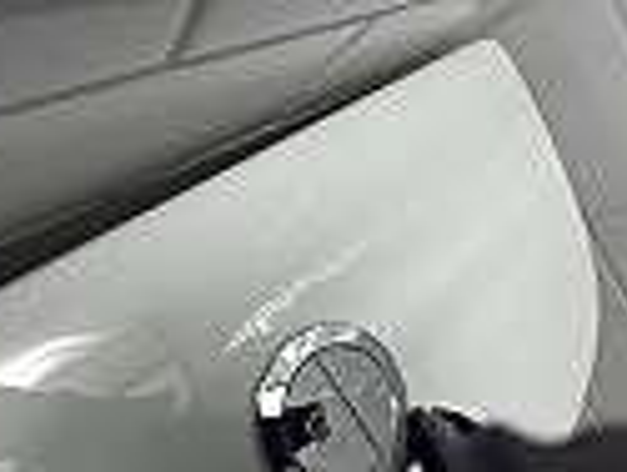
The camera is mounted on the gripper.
| point <594, 163> depth | 31.4 cm |
| farther from lens, point <624, 163> or point <614, 328> | point <614, 328> |
| range point <619, 394> to point <614, 328> | 6.8 cm |
| Euclidean point <594, 163>–point <624, 163> | 1.9 cm |
| camera depth of point <619, 394> | 37.1 cm |
